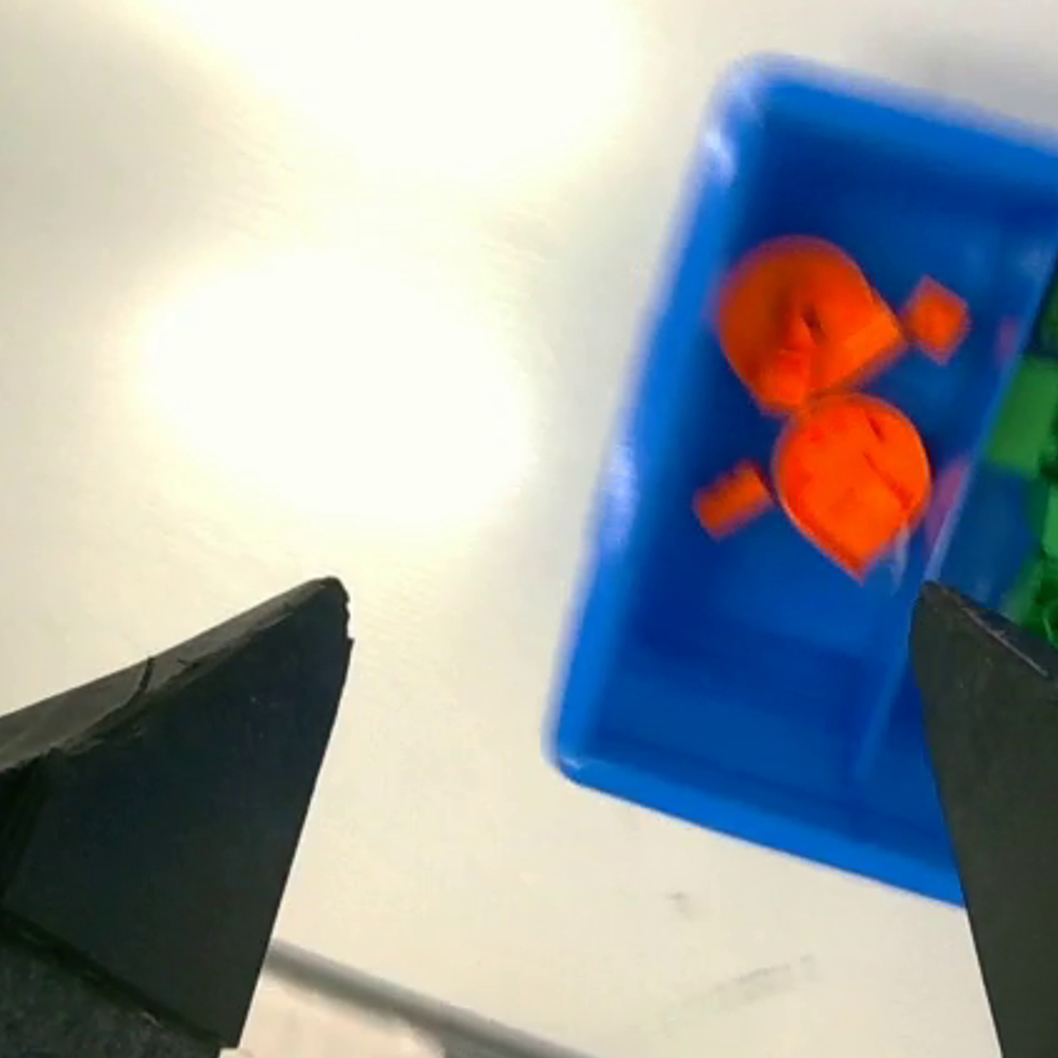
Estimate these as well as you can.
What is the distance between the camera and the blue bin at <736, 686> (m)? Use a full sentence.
The estimated depth of the blue bin at <736, 686> from the camera is 0.340 m.
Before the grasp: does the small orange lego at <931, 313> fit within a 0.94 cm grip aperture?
No.
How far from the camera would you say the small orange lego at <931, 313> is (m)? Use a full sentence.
From the viewpoint of this photo, the small orange lego at <931, 313> is 0.303 m away.
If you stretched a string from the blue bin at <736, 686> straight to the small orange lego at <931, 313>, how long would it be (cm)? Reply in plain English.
Straight-line distance, the blue bin at <736, 686> to the small orange lego at <931, 313>: 14.0 cm.
